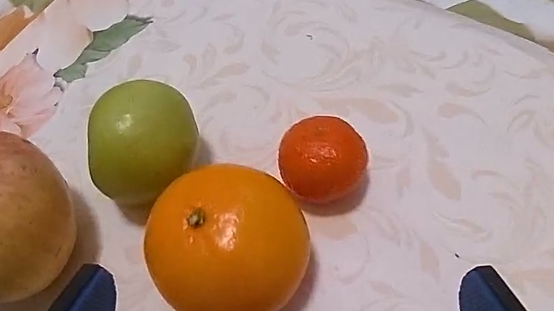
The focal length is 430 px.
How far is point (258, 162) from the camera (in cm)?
19.6
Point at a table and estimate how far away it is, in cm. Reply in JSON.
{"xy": [425, 108], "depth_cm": 20.3}
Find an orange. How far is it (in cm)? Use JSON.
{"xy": [226, 244], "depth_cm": 12.9}
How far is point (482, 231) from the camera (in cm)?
16.6
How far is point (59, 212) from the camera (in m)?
0.155
